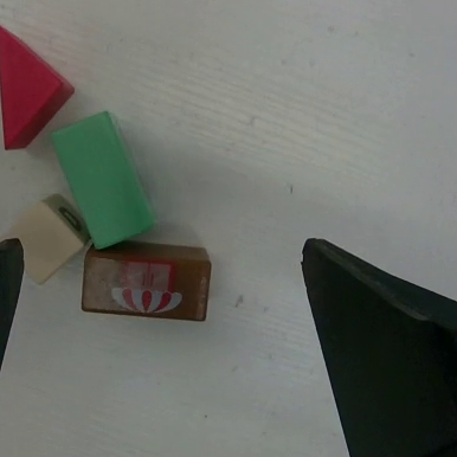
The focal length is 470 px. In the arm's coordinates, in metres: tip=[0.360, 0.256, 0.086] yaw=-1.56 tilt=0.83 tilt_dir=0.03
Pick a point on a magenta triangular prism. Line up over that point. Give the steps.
Magenta triangular prism: at (26, 88)
Where the gripper would land: (171, 209)
Offset right in the image ≈ -0.063 m
Offset up in the image ≈ 0.059 m
Image right, in the arm's axes = (cos(yaw), sin(yaw)) = (cos(-1.56), sin(-1.56)) = (0.011, -1.000)
Image up, in the arm's axes = (-sin(yaw), cos(yaw)) = (1.000, 0.011)
Move = offset right × image right + offset up × image up = -0.063 × (0.011, -1.000) + 0.059 × (1.000, 0.011) = (0.058, 0.064) m
Goal = tip + move = (0.360, 0.256) + (0.058, 0.064) = (0.418, 0.320) m
Distance to move = √(0.058² + 0.064²) = 0.086 m
Lined up before the move (within 0.02 m)? 0.086 ≥ 0.02, so no
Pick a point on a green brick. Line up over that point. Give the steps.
Green brick: at (102, 180)
Where the gripper would land: (171, 209)
Offset right in the image ≈ -0.030 m
Offset up in the image ≈ 0.017 m
Image right, in the arm's axes = (cos(yaw), sin(yaw)) = (cos(-1.56), sin(-1.56)) = (0.011, -1.000)
Image up, in the arm's axes = (-sin(yaw), cos(yaw)) = (1.000, 0.011)
Move = offset right × image right + offset up × image up = -0.030 × (0.011, -1.000) + 0.017 × (1.000, 0.011) = (0.017, 0.030) m
Goal = tip + move = (0.360, 0.256) + (0.017, 0.030) = (0.377, 0.286) m
Distance to move = √(0.017² + 0.030²) = 0.034 m
Lined up before the move (within 0.02 m)? 0.034 ≥ 0.02, so no
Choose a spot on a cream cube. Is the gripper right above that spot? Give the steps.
Cream cube: at (50, 236)
Where the gripper would land: (171, 209)
Offset right in the image ≈ -0.054 m
Offset up in the image ≈ -0.008 m
Image right, in the arm's axes = (cos(yaw), sin(yaw)) = (cos(-1.56), sin(-1.56)) = (0.011, -1.000)
Image up, in the arm's axes = (-sin(yaw), cos(yaw)) = (1.000, 0.011)
Move = offset right × image right + offset up × image up = -0.054 × (0.011, -1.000) + (-0.008) × (1.000, 0.011) = (-0.009, 0.054) m
Goal = tip + move = (0.360, 0.256) + (-0.009, 0.054) = (0.351, 0.310) m
Distance to move = √((-0.009)² + 0.054²) = 0.055 m
Lined up (within 0.02 m)? 0.055 ≥ 0.02, so no
